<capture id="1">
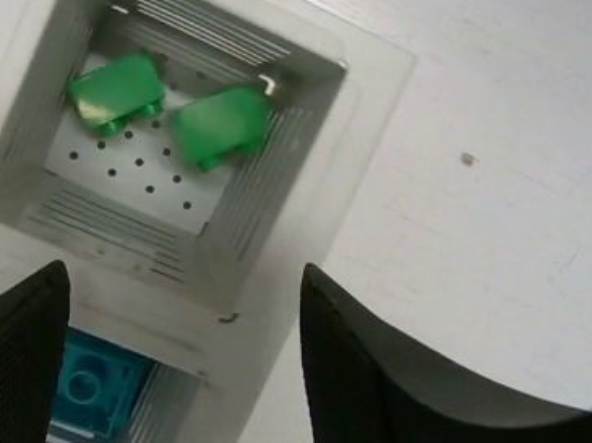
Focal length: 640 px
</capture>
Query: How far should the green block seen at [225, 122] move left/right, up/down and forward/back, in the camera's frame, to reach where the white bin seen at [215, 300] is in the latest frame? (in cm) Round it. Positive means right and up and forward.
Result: 0, -6, -6
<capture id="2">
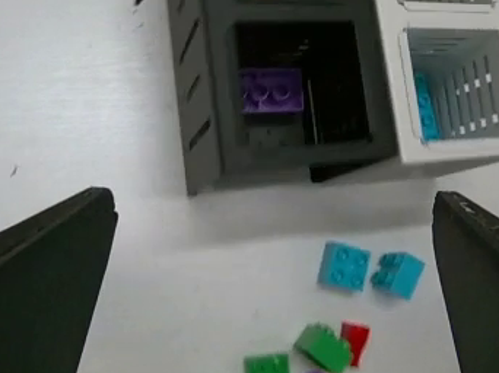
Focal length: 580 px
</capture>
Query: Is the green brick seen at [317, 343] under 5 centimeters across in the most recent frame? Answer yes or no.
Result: yes
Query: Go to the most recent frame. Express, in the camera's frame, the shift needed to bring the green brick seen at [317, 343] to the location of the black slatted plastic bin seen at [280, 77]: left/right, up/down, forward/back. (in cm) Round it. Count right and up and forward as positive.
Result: -3, 19, 1
